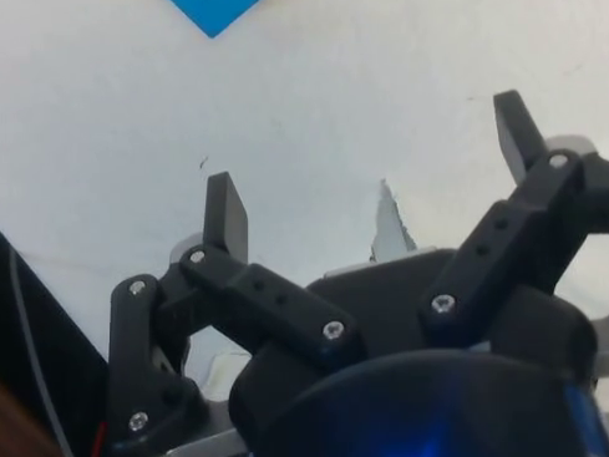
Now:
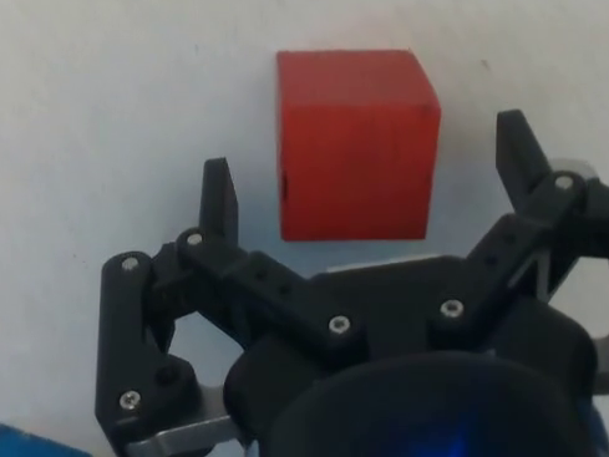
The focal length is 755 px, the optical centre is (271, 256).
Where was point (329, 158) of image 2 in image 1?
out of view
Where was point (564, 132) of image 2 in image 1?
out of view
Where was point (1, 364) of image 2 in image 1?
out of view
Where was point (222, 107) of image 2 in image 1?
out of view
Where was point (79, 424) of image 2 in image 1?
out of view
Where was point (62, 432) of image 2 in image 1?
out of view
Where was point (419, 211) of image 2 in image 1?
out of view
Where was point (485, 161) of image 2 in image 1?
out of view
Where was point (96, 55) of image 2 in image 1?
out of view
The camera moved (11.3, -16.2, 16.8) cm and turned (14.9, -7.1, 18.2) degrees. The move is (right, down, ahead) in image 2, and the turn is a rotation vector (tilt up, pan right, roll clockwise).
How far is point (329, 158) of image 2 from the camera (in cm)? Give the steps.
In image 1: out of view, so can't triangulate
Depth by eye: about 23.8 cm
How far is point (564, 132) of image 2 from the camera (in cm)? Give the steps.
In image 1: out of view, so can't triangulate
Depth by eye: about 29.1 cm
